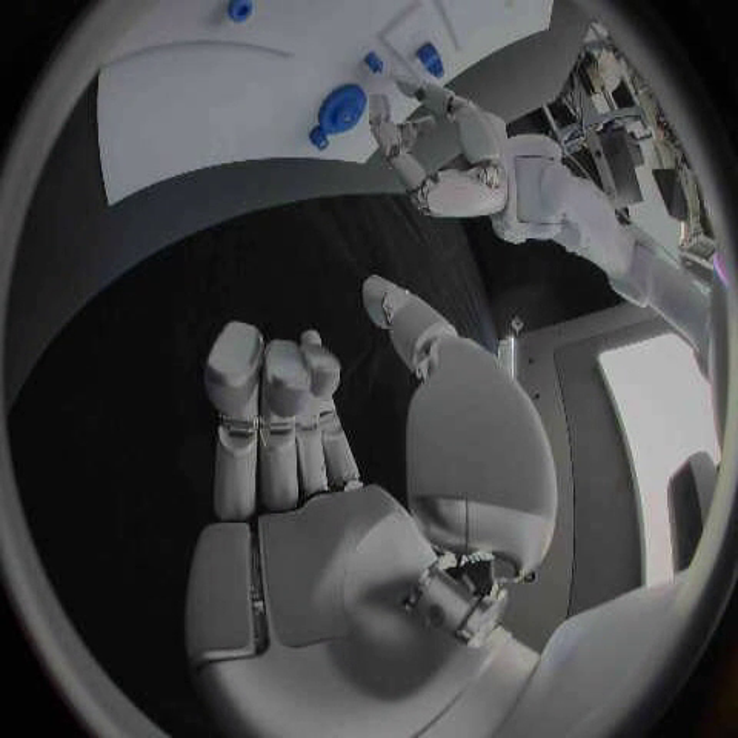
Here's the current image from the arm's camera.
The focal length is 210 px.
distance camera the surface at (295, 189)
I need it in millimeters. around 293 mm
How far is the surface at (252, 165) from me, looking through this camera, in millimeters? around 180 mm
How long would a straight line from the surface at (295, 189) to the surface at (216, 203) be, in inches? around 5.8 in
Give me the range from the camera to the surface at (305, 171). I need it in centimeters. around 26.2 cm
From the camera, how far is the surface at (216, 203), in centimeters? around 19.0 cm
